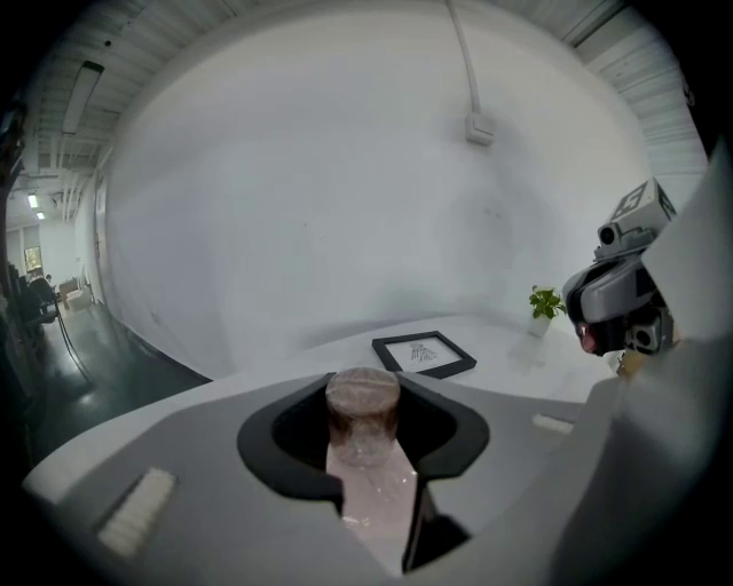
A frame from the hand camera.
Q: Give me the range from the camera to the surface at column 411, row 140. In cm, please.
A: 41.4 cm.
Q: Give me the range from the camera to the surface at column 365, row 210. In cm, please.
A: 48.6 cm.
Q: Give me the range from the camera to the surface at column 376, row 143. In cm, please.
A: 42.8 cm.
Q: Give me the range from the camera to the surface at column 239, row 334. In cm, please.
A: 66.5 cm.
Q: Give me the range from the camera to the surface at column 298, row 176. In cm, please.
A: 47.4 cm.
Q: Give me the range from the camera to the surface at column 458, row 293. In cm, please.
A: 52.5 cm.
